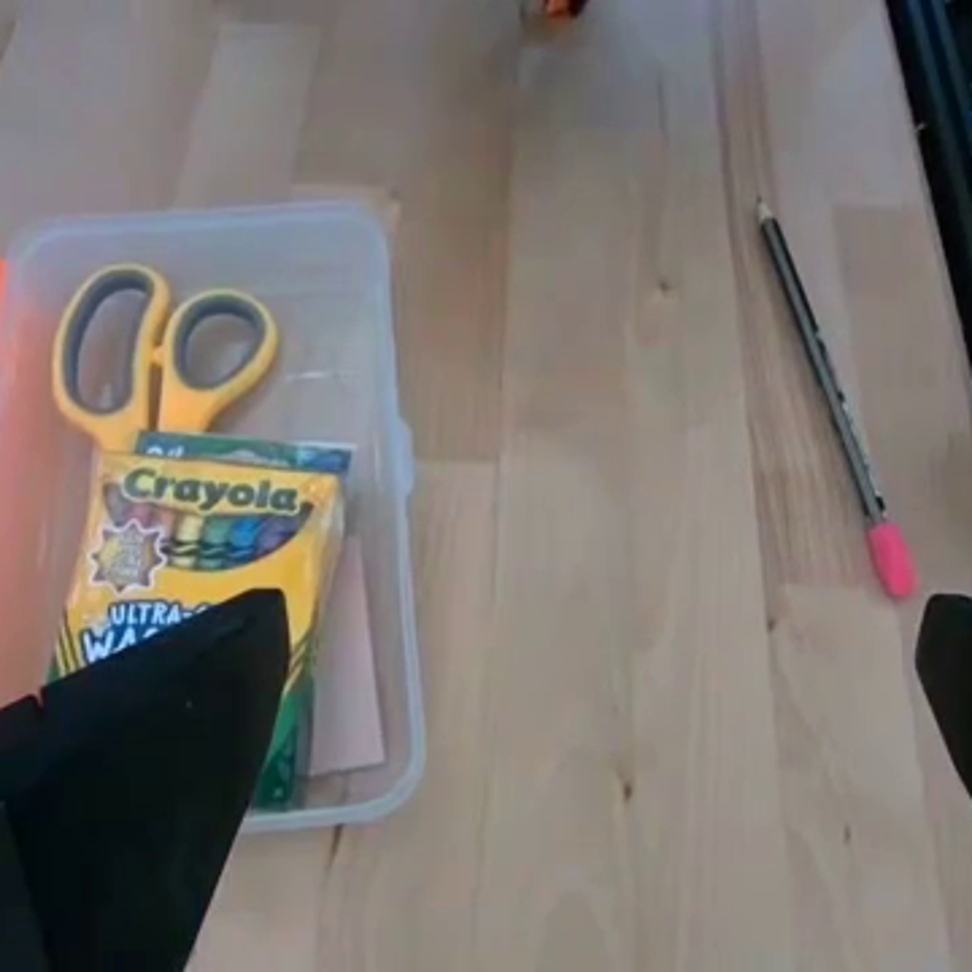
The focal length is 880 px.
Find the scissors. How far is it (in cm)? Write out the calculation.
Location: (174, 403)
Edges: (58, 340), (246, 390)
Apparent span = sqrt((246 - 58)**2 + (390 - 340)**2) = 195 px
Physical span ~ 6.9 cm
Depth = focal length * physical span / apparent span = 880 * 6.9 / 195 = 31.1 cm
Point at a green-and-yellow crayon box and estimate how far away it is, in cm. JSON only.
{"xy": [209, 530], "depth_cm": 25.6}
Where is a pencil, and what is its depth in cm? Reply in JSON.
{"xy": [895, 568], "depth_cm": 30.8}
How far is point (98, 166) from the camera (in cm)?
37.3
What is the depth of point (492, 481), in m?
0.320
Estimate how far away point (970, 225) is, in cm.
38.9
